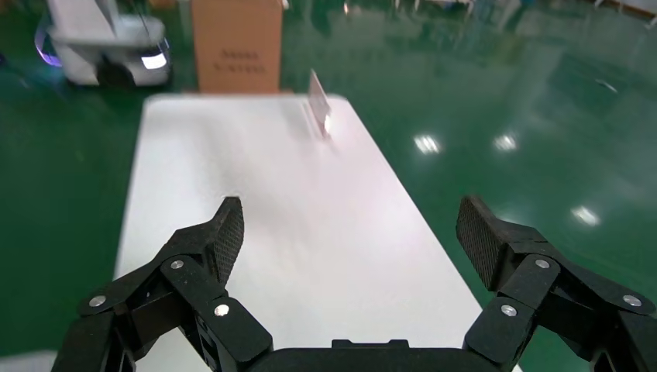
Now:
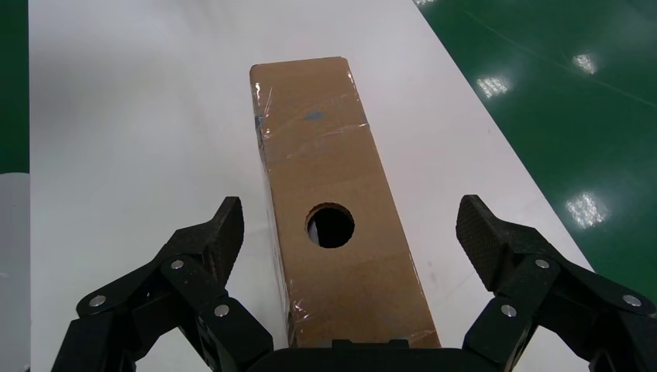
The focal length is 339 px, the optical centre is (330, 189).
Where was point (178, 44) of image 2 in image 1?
[238, 272]
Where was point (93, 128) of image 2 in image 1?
[157, 356]
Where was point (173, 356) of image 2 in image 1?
out of view
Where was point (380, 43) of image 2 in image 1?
[406, 274]
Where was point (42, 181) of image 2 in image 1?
out of view
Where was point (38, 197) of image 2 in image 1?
out of view
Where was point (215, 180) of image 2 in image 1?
out of view
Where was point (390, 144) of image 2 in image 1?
out of view
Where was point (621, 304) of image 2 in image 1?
on the gripper
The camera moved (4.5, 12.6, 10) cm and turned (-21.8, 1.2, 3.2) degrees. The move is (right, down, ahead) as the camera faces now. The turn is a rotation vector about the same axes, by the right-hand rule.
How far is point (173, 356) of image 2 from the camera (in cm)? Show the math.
In image 1: out of view, so can't triangulate
Depth by eye: about 30.4 cm
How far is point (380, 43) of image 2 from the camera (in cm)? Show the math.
In image 1: (406, 274)
Lens distortion: small
With the camera's turn undone = (406, 274) rotated by (21.8, -1.2, -3.2) degrees = (398, 139)
Disparity in y = 139 - 43 = 96 px
Pixels from centre = 139 - 189 = -50 px
Depth = (focal length * move down - pixels from centre * move ahead) / disparity = (339 * 12.6 - (-50) * 10) / 96 = (4271.4 - (-500)) / 96 = 4771.4 / 96 = 49.7 cm
